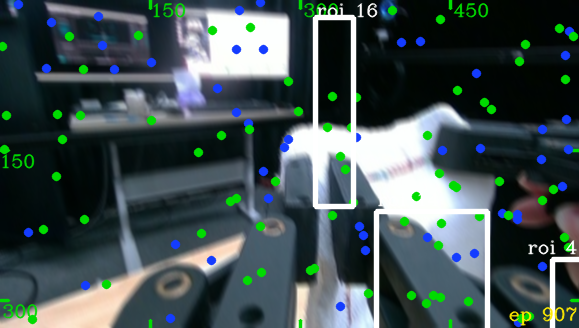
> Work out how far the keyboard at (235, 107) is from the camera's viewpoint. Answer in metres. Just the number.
1.50
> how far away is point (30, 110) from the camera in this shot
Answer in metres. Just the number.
1.20
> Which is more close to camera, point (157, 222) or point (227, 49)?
point (227, 49)
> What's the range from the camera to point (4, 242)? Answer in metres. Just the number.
1.57
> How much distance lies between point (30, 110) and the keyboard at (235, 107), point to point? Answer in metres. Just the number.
0.84
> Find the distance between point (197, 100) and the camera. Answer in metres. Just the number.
1.54
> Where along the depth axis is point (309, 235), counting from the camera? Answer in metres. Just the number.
0.08
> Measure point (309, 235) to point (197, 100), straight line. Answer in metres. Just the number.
1.58
